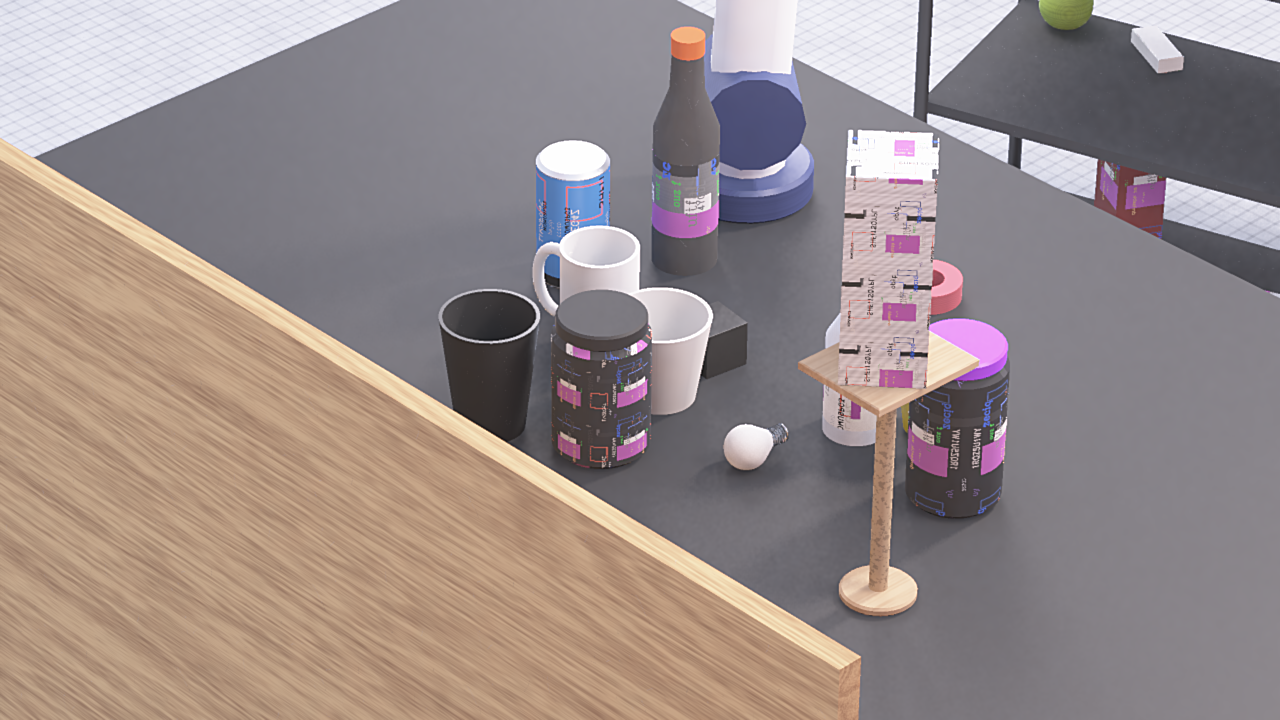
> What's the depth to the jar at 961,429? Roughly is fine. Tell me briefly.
That's 3.5 m.
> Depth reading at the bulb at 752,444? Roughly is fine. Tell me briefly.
Its depth is about 3.6 m.
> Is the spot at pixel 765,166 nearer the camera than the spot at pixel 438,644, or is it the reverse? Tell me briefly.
It looks like the spot at pixel 438,644 is nearer.
